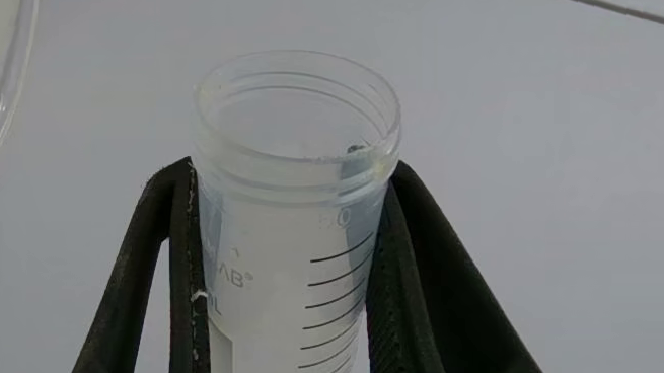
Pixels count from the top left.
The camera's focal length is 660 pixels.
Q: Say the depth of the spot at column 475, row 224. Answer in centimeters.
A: 39.8 cm or so.
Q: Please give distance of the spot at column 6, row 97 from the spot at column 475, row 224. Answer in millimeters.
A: I'd say 283 mm.
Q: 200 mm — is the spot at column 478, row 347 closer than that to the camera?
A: Yes.
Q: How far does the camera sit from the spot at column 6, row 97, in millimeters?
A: Estimated at 365 mm.
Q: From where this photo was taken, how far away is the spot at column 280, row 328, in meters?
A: The spot at column 280, row 328 sits about 0.162 m away.
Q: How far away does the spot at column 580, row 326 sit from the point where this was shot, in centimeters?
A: 39.7 cm.
